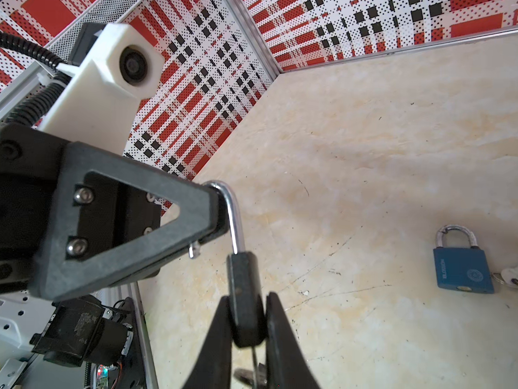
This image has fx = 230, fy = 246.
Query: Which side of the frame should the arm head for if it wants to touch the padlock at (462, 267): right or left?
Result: right
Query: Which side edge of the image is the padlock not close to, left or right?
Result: left
